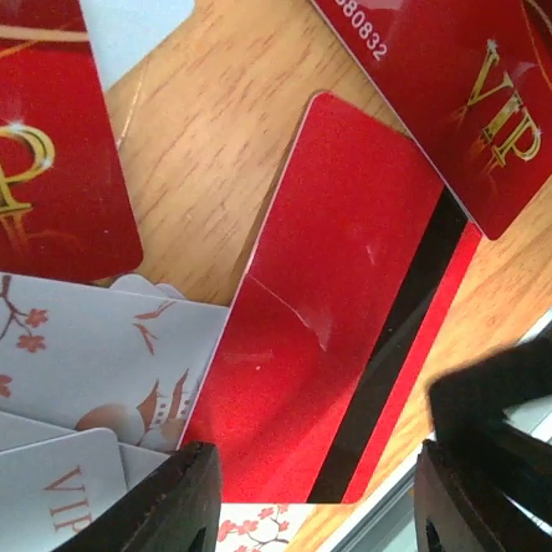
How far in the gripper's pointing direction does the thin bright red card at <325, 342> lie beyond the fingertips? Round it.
Approximately 2 cm
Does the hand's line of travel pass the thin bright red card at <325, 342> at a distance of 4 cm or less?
Yes
